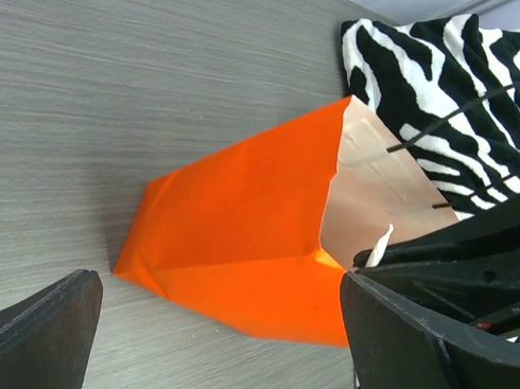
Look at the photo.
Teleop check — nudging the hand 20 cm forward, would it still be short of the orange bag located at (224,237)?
No

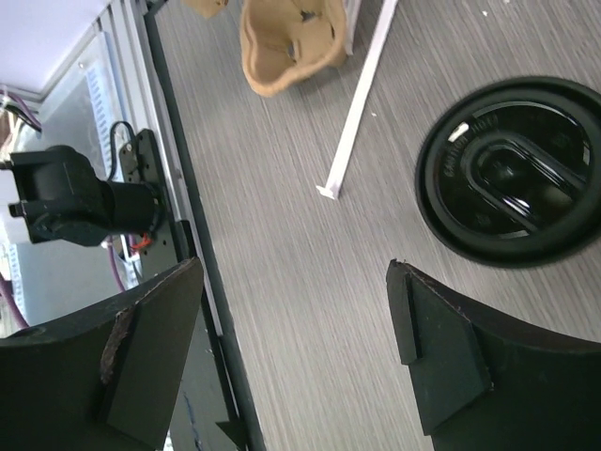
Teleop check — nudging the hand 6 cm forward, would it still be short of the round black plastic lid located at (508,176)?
No

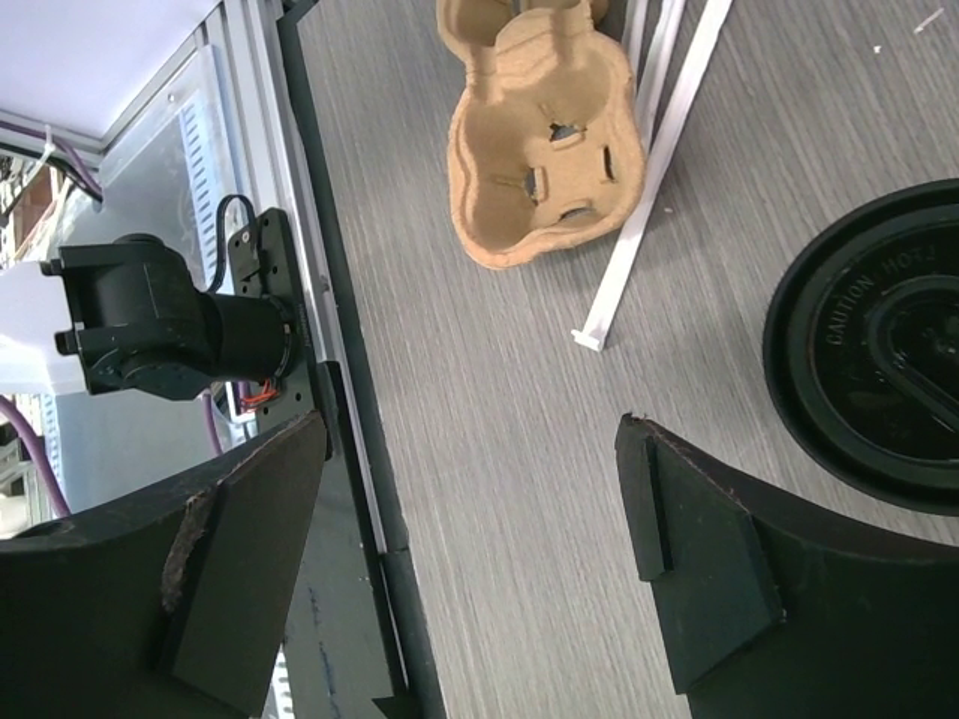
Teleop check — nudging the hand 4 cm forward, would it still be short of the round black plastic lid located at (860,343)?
No

